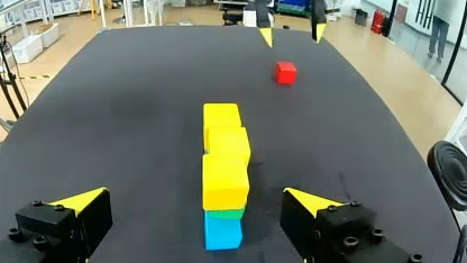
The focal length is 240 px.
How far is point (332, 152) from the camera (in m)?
0.280
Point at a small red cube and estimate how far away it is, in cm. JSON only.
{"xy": [285, 72], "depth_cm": 40.3}
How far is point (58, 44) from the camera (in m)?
2.724
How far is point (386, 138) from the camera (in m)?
0.294
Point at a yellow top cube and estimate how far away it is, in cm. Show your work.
Position in the image: (226, 139)
Edge pixels: (208, 144), (249, 147)
Span in the image = √((249 − 208)² + (147 − 144)²) = 41 px
Real span ≈ 3.1 cm
Distance = focal length × real span ÷ span in the image = 240 × 3.1 ÷ 41 = 18.1 cm
